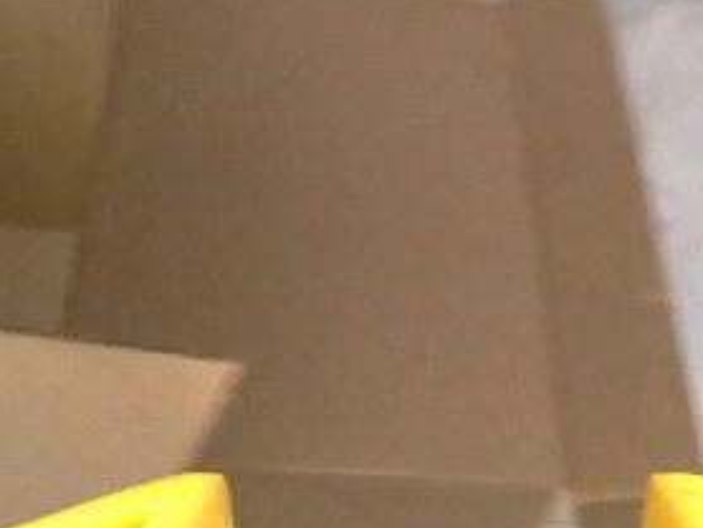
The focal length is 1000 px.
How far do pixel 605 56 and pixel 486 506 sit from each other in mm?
186

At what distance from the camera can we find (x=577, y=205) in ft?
1.125

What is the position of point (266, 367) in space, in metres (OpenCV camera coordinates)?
(-0.023, 0.028, 0.282)

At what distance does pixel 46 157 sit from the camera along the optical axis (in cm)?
13.9

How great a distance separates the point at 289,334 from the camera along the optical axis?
0.288 m

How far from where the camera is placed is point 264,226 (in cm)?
30.5

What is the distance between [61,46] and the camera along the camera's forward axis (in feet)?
0.408

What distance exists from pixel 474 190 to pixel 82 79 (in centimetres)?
22.1

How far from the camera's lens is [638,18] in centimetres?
39.1

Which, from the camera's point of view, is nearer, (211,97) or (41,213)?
(41,213)

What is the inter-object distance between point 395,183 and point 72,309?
0.362 ft

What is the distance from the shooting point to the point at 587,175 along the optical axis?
1.148ft

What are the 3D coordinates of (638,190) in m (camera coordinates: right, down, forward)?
(0.104, -0.026, 0.352)

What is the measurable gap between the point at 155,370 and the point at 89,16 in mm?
44

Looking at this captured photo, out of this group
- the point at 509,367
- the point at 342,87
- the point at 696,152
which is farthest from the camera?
the point at 696,152

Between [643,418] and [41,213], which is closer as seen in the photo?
[41,213]

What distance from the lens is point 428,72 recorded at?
35.4 centimetres

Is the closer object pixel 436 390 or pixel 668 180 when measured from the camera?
pixel 436 390

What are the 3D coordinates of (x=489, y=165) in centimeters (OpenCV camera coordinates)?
(4.8, -3.4, 34.2)

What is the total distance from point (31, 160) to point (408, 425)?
0.171 metres

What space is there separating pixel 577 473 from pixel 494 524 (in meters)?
0.030

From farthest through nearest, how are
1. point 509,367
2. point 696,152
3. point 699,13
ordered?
point 699,13, point 696,152, point 509,367

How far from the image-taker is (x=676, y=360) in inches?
12.76
